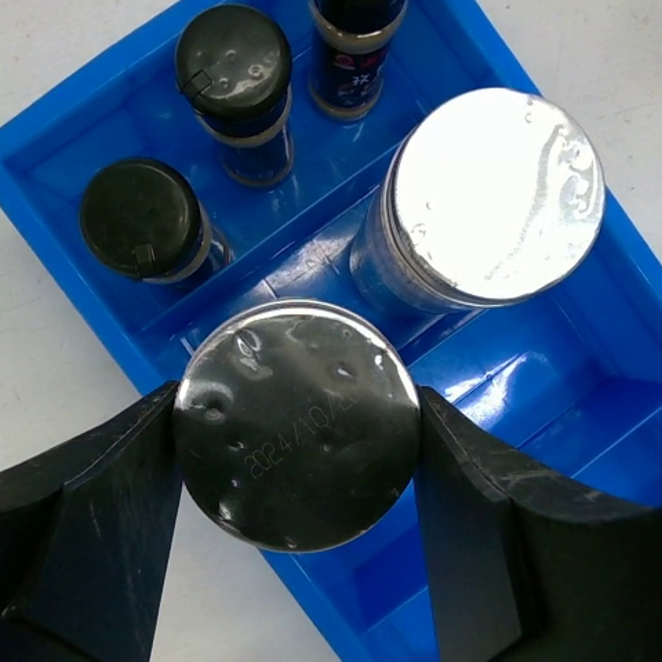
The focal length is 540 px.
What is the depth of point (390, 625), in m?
0.292
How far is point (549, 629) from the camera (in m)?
0.061
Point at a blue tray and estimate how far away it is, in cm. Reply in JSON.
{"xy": [600, 375], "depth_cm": 29.3}
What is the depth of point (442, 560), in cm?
10.8
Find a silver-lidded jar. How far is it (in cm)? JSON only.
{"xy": [487, 210], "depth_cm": 14.3}
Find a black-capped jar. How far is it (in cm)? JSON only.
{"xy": [233, 51], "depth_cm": 18.5}
